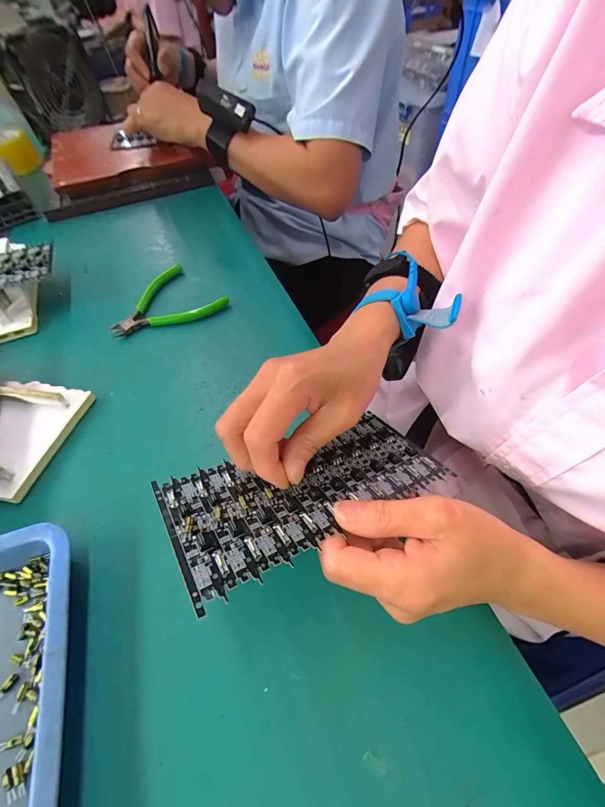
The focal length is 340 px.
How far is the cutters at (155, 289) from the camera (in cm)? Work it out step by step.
Edge pixels: (111, 328), (229, 303)
True size ≈ 12.9 cm
Apparent size = √((229 − 111)² + (328 − 303)²) = 121 px
Distance = focal length × true size ÷ apparent size = 340 × 12.9 ÷ 121 = 36.2 cm
